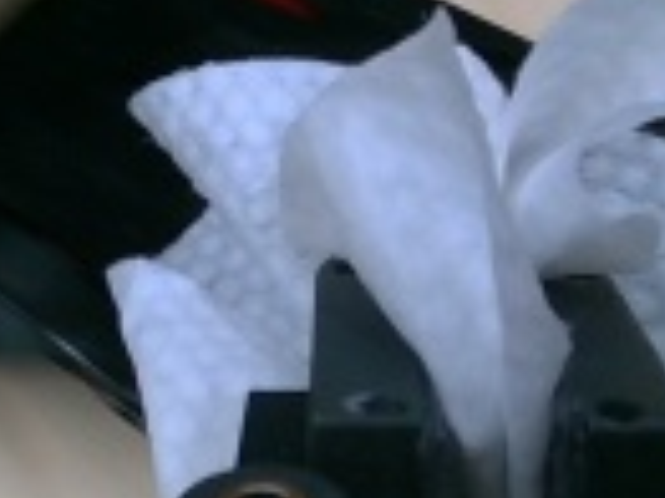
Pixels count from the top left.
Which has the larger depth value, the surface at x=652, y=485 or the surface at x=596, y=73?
the surface at x=596, y=73

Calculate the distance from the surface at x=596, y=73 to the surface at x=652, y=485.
about 0.042 m

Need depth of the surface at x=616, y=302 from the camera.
about 0.092 m

